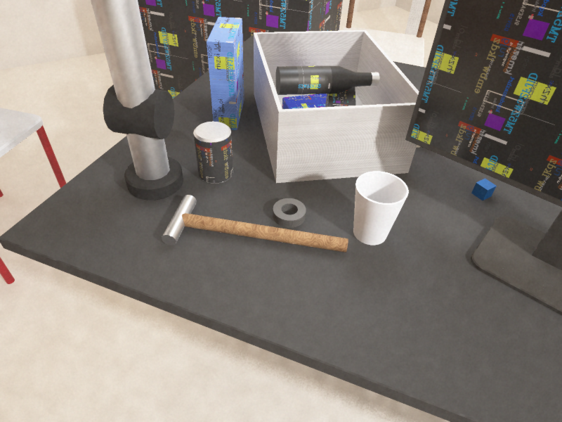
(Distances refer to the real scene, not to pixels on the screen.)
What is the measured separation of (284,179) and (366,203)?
0.238 metres

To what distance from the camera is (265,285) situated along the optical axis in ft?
2.237

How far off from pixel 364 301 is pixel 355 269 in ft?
0.214

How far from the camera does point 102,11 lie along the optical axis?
1.961ft

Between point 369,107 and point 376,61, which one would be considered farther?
point 376,61

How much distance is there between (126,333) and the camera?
137.0cm

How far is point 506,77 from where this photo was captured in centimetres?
61.1

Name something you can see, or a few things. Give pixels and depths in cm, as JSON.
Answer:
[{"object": "hammer", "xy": [244, 229], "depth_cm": 74.3}, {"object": "bottle", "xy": [320, 79], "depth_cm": 89.3}, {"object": "box", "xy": [226, 70], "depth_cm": 92.0}, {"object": "can", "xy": [213, 152], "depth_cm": 81.0}]

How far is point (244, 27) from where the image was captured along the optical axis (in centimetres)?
173.7

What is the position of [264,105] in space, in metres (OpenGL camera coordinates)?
(-0.038, 0.245, -0.959)

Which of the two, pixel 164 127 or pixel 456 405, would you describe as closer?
pixel 456 405

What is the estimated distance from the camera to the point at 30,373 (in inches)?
49.53

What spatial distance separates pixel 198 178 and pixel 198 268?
0.247m

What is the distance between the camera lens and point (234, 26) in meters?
0.949

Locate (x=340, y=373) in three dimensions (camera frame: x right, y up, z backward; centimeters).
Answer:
(8.5, -23.1, -58.8)

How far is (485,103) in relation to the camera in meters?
0.649

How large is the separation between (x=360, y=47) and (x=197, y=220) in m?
0.692

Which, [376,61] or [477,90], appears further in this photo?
[376,61]
